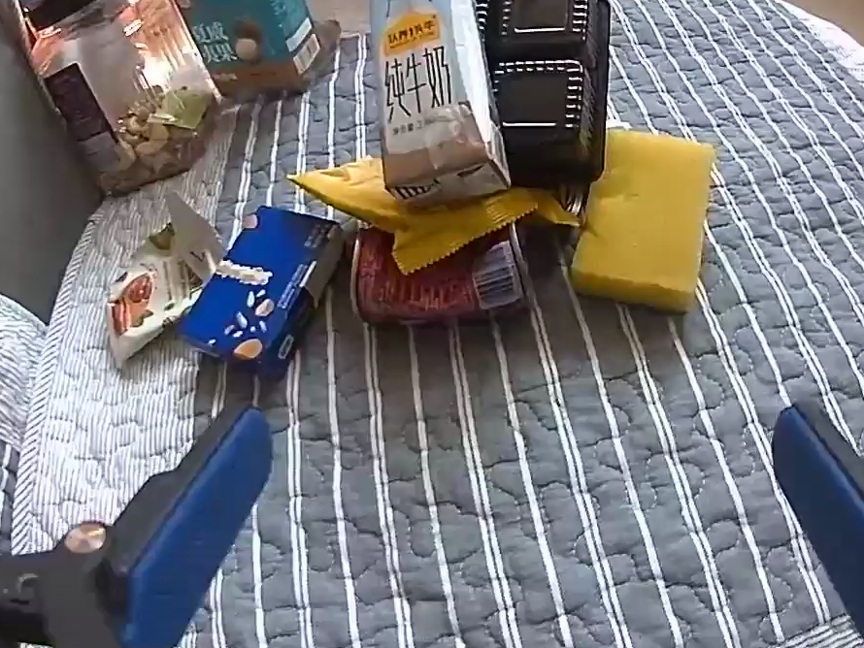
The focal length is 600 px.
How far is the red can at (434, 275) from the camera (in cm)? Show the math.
Real size ~ 7.9 cm
Edge pixels: (351, 277), (522, 274)
Apparent size = sqrt((522 - 351)**2 + (277 - 274)**2) = 171 px
Depth = focal length * real size / apparent size = 600 * 7.9 / 171 = 27.7 cm
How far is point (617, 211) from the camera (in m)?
0.290
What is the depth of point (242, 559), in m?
0.221
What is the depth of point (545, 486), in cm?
24.3
